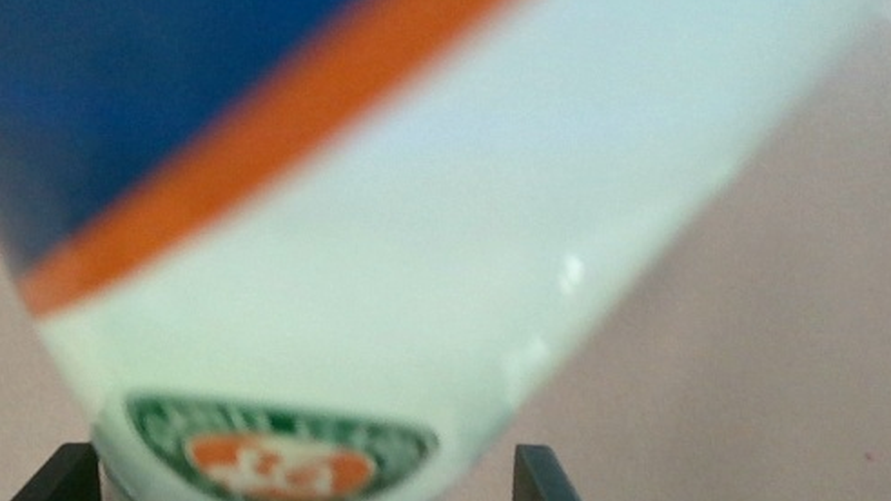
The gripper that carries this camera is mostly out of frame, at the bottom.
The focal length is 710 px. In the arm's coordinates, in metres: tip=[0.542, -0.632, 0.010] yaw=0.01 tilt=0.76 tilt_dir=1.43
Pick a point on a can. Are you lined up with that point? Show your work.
Can: pixel (363, 195)
Where the gripper would land, going straight down: (306, 486)
Gap right in the image: about -0.001 m
Gap up in the image: about 0.007 m
Image right, in the arm's axes = (cos(yaw), sin(yaw)) = (cos(0.01), sin(0.01)) = (1.000, 0.010)
Image up, in the arm's axes = (-sin(yaw), cos(yaw)) = (-0.010, 1.000)
Move = gap right * image right + gap up * image up = -0.001 * (1.000, 0.010) + 0.007 * (-0.010, 1.000) = (-0.001, 0.007) m
Goal = tip + move = (0.542, -0.632) + (-0.001, 0.007) = (0.541, -0.625) m
Length of the move = sqrt((-0.001)^2 + 0.007^2) = 0.007 m
Lined up (within 0.02 m)? 0.007 < 0.02, so yes
